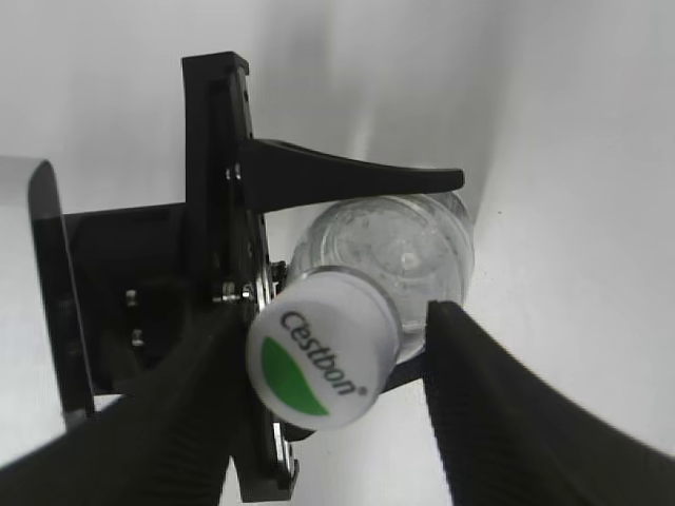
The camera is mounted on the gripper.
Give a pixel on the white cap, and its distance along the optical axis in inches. [322, 349], 4.2 in
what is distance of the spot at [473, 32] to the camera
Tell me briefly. Looks like 9.8 in.
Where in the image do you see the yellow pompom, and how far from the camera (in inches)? This image doesn't seem to have a yellow pompom in it.
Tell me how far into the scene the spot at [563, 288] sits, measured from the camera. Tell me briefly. 10.2 in.
